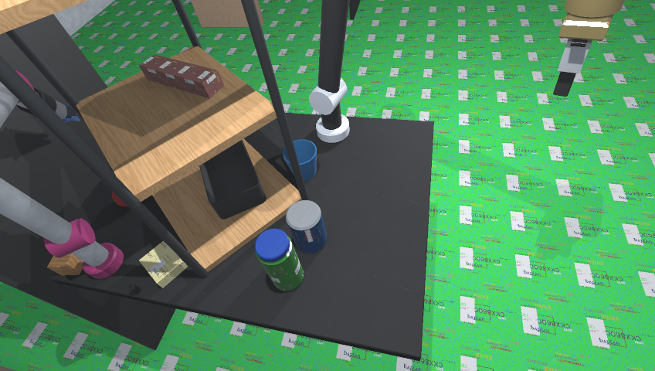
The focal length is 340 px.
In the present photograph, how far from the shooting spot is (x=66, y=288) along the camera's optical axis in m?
1.111

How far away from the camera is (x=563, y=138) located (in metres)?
2.063

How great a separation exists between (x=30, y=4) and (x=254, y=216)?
1.833 feet

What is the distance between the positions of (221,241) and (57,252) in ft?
1.034

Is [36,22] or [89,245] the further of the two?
[36,22]

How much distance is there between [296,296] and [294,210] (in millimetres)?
178

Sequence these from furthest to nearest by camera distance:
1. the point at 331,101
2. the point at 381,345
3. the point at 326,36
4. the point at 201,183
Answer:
the point at 201,183 > the point at 331,101 > the point at 326,36 > the point at 381,345

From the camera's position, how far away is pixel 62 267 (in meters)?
0.761

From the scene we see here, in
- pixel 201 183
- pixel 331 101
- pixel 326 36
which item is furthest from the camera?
pixel 201 183

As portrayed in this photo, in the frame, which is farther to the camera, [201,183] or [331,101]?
[201,183]

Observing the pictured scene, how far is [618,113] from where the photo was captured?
2.138 metres

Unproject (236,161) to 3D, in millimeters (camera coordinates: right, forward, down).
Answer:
(-252, 938, -68)

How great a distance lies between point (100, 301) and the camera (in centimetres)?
124.8

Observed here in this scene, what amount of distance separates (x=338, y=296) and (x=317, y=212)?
0.583 ft

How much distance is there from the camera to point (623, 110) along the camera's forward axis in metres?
2.145

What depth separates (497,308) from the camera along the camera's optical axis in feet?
4.962

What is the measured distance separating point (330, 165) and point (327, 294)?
35.6 centimetres

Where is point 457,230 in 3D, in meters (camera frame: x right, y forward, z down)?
(0.681, 1.768, 0.236)

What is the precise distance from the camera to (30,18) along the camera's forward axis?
34.2cm

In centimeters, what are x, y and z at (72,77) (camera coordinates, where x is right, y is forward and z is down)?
(-79.9, 106.0, -33.8)

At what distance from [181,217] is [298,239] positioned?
1.089 feet

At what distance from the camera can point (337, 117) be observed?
92.6cm
